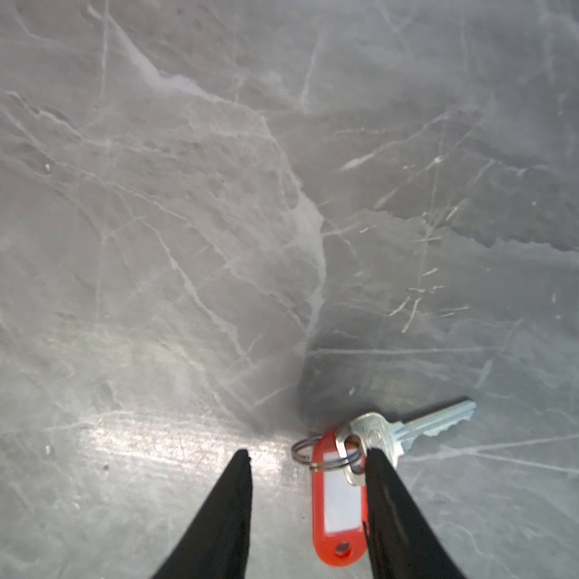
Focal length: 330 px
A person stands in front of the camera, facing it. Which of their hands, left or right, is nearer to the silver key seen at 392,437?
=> left
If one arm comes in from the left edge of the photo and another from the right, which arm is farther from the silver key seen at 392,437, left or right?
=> left
